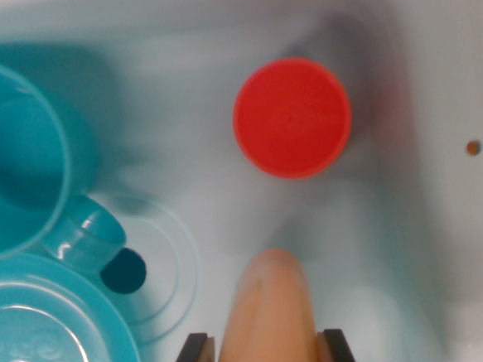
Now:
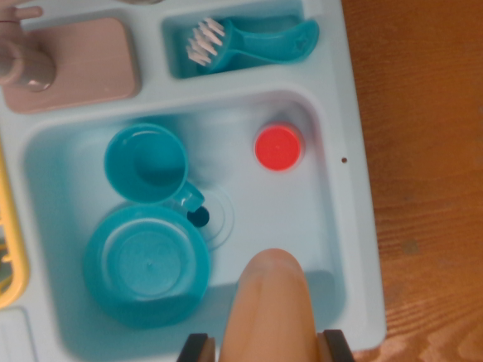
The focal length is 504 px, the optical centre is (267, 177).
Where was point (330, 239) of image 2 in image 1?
[411, 335]
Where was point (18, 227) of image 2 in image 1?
out of view
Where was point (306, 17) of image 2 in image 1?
out of view
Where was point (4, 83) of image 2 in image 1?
out of view
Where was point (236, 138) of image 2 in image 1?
[201, 106]
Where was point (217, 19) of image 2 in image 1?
out of view
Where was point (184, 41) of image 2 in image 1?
out of view
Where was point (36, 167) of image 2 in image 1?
out of view
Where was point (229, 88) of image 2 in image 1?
out of view
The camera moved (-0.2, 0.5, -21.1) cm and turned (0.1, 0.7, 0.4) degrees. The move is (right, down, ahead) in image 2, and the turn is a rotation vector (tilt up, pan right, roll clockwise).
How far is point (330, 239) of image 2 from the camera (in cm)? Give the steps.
Same point in image 1: (411, 335)
Lens distortion: small
Without the rotation = (411, 335) rotated by (-0.1, -0.7, -0.4) degrees = (406, 334)
Shift in y = 334 - 239 = 95 px
Pixels from centre = 334 - 177 = 157 px
Depth = (focal length · move down - pixels from centre · move ahead) / shift = (504 · 0.5 - 157 · (-21.1)) / 95 = (252 - (-3312.7)) / 95 = 3564.7 / 95 = 37.5 cm
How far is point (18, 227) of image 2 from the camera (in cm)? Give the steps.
Same point in image 1: out of view, so can't triangulate
Estimated depth ≈ 33.7 cm
